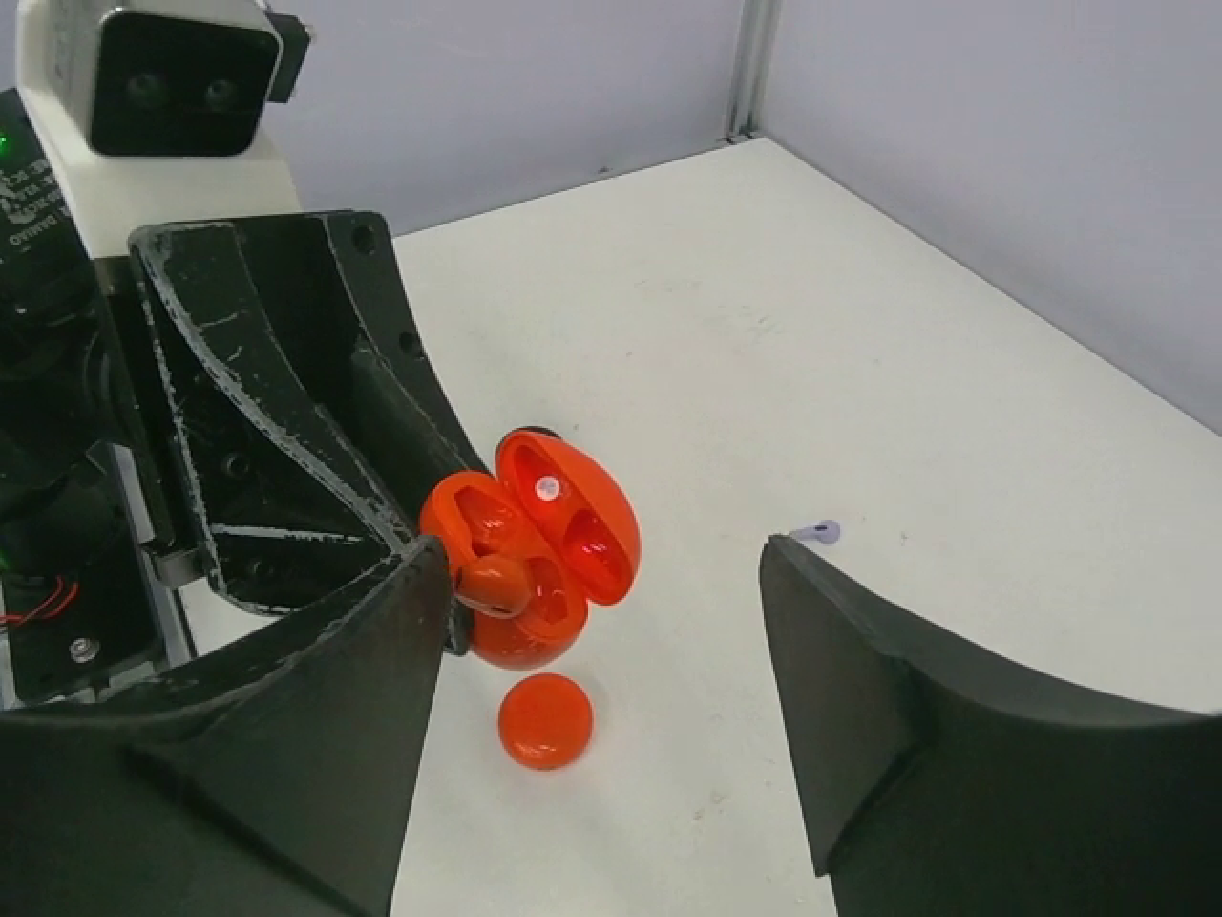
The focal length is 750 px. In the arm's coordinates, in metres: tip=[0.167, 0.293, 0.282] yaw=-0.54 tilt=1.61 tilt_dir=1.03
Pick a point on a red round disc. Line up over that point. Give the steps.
Red round disc: pixel (545, 721)
Going straight down, the gripper lands at: (587, 880)
Error right in the image ≈ -0.024 m
Error up in the image ≈ 0.069 m
Image right, in the arm's axes = (cos(yaw), sin(yaw)) = (cos(-0.54), sin(-0.54)) = (0.858, -0.514)
Image up, in the arm's axes = (-sin(yaw), cos(yaw)) = (0.514, 0.858)
Move = error right × image right + error up × image up = -0.024 × (0.858, -0.514) + 0.069 × (0.514, 0.858) = (0.015, 0.072) m
Goal = tip + move = (0.167, 0.293) + (0.015, 0.072) = (0.182, 0.365) m
Distance to move = √(0.015² + 0.072²) = 0.074 m
Lined up before the move (within 0.02 m)? 0.074 ≥ 0.02, so no
